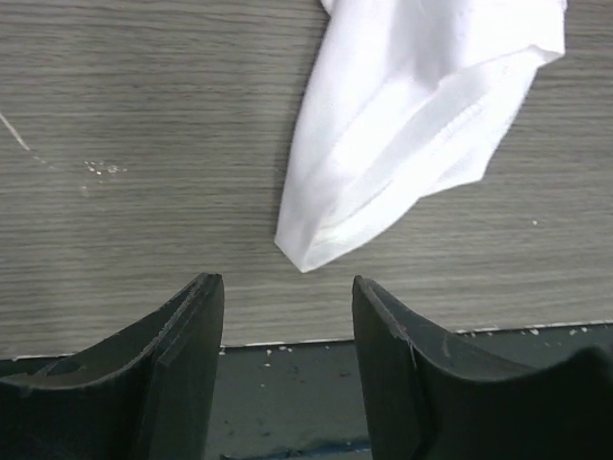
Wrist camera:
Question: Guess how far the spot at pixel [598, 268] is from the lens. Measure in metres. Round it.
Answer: 0.24 meters

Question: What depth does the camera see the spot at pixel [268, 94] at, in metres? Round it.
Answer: 0.18 meters

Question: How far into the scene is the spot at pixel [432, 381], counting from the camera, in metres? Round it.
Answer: 0.07 meters

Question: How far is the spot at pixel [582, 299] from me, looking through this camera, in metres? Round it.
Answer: 0.24 meters

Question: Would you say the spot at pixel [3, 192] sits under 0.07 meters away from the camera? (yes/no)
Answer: no

